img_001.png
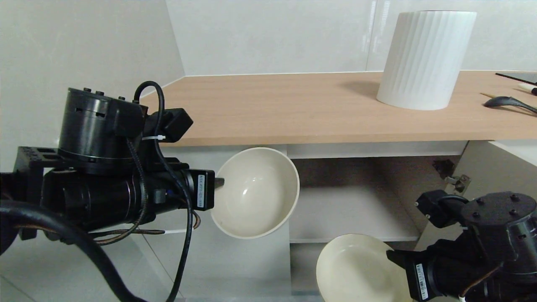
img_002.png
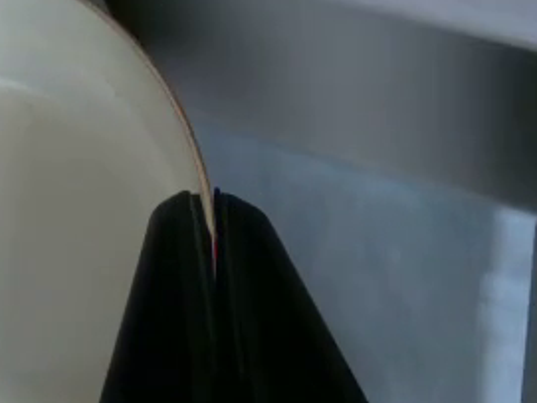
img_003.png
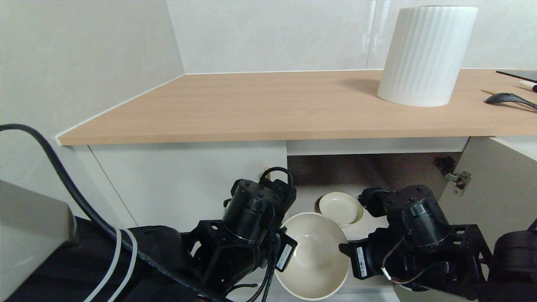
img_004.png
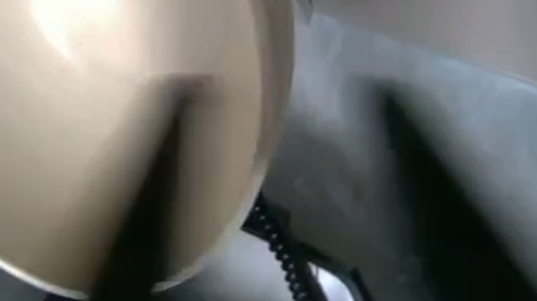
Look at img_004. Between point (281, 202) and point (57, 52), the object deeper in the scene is point (281, 202).
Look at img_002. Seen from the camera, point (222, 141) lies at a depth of 77.0 cm.
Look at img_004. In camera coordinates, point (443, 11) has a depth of 59.2 cm.
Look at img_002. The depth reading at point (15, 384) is 15.7 cm.
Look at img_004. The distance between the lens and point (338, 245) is 72.5 cm.
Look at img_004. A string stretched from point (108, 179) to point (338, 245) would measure 60.5 cm.
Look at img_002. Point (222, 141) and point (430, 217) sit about 24.8 cm from each other.
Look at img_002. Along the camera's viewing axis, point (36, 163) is 16.2 cm out.
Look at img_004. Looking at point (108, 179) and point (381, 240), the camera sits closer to point (108, 179).
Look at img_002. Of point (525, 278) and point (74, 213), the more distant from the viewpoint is point (525, 278).
